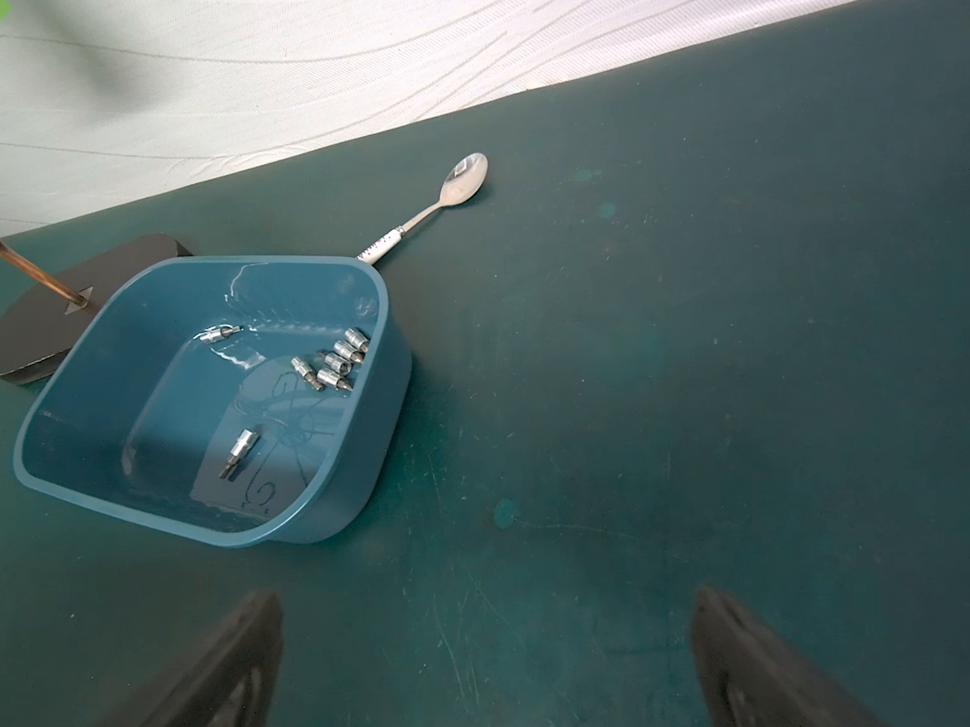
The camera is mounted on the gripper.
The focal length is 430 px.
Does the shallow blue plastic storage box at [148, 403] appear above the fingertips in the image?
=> Yes.
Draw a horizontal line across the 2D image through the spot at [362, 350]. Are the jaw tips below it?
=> Yes.
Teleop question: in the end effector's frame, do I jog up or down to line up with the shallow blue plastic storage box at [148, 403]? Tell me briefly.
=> Go down.
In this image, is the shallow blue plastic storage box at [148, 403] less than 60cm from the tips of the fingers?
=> yes
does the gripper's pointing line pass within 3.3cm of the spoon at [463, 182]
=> no
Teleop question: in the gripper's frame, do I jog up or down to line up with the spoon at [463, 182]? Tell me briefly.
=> Shift up.
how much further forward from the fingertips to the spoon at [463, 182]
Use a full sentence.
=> The remaining forward travel before the fingers are even with the spoon at [463, 182] is 34.1cm.
